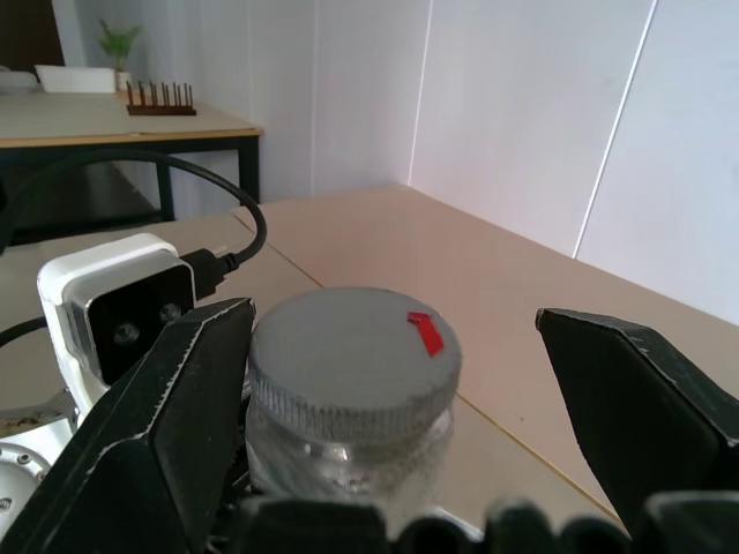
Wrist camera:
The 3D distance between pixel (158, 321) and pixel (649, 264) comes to 660 mm.
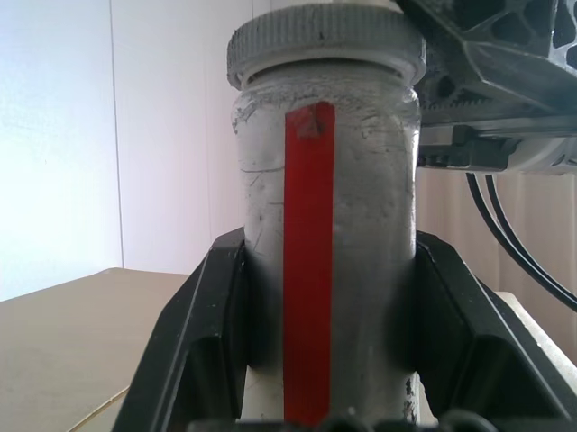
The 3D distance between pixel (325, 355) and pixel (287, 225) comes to 27 mm.
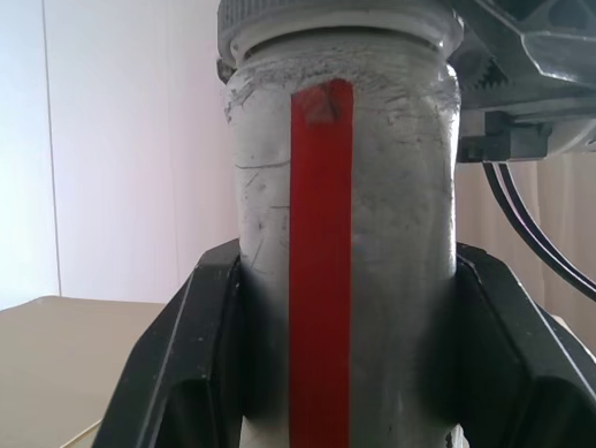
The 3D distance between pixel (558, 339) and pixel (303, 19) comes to 58 mm.
